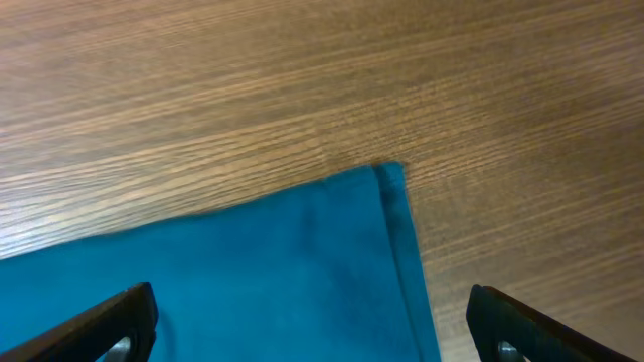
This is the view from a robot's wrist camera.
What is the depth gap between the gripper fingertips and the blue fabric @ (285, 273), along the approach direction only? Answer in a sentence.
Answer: The forward distance from the fingertips along the gripper's pointing direction to the blue fabric @ (285, 273) is 6 centimeters.
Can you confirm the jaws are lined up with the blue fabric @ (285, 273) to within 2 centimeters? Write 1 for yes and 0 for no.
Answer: 0
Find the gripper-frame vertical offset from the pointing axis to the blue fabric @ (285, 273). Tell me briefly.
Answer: It's 4 centimeters down in the gripper's frame.
